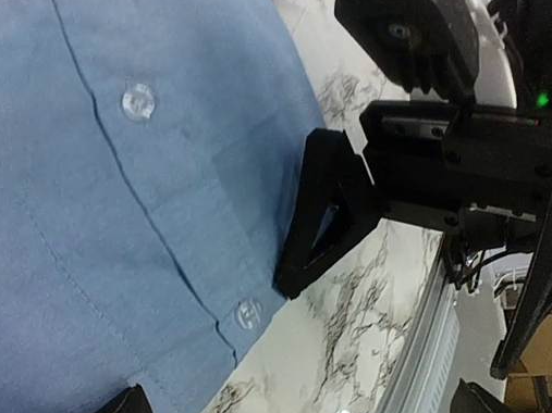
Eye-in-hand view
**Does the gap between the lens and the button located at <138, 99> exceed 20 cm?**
Nope

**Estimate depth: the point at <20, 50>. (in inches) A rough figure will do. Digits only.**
3

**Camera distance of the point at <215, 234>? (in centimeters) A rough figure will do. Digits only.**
13

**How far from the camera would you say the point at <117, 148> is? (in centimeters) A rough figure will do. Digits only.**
11

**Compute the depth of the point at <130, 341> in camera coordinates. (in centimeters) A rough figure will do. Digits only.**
10

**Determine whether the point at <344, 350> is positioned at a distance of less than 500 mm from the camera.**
Yep

